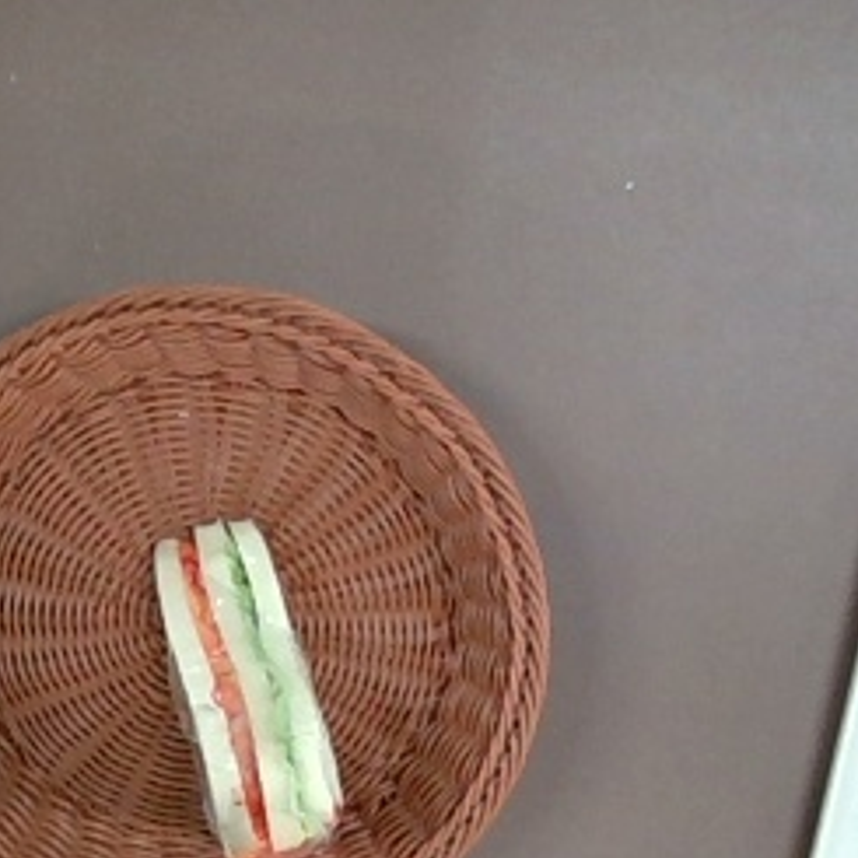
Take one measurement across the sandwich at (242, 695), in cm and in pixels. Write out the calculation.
Actual span ≈ 5.3 cm
Endpoints: (180, 713), (308, 678)
Span in the image = sqrt((308 - 180)^2 + (713 - 678)^2) = 133 px
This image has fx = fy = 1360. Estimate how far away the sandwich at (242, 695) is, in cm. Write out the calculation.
Distance from the camera = focal length * actual span / span in the image = 1360 * 5.3 / 133 = 54.2 cm
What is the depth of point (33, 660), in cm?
62.0
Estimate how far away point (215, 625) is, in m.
0.557
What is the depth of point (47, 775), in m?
0.630
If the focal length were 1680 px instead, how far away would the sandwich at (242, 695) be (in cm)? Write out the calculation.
Distance from the camera = focal length * actual span / span in the image = 1680 * 5.3 / 133 = 66.9 cm
